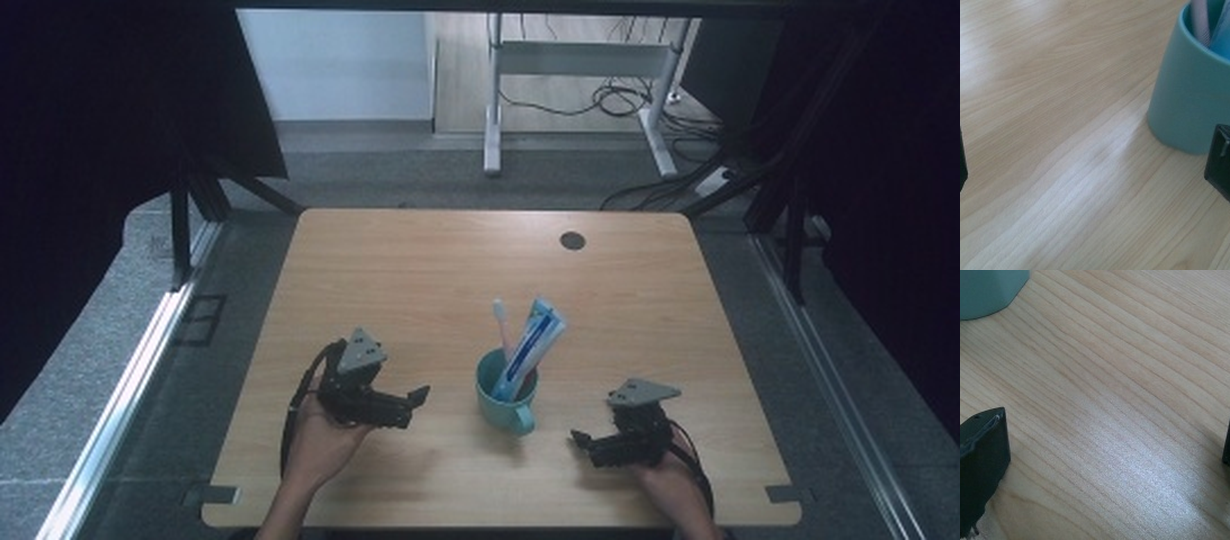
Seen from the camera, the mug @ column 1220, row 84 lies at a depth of 15 cm.
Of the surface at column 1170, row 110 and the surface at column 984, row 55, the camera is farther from the surface at column 984, row 55.
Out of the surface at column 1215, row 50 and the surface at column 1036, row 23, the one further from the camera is the surface at column 1036, row 23.
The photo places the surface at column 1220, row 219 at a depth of 20 cm.
